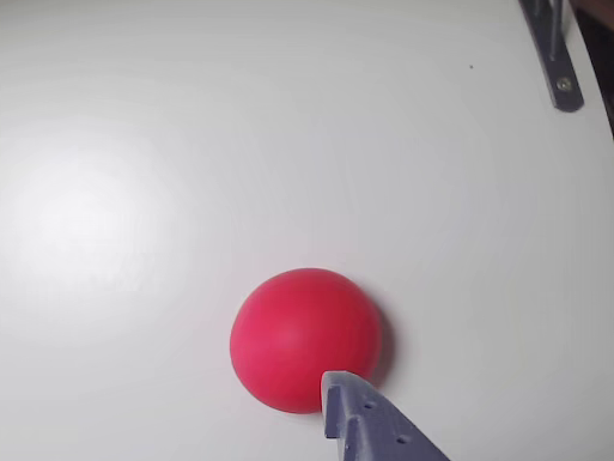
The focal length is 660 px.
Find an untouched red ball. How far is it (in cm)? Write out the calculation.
Position in the image: (309, 322)
Edge pixels: (240, 381), (365, 296)
Size in the image = √((365 - 240)² + (381 - 296)²) = 151 px
Actual size ≈ 6.2 cm
Distance from the camera = focal length × actual size / size in the image = 660 × 6.2 / 151 = 27.1 cm
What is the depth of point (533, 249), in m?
0.312
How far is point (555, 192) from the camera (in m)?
0.316
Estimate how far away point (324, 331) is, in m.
0.252
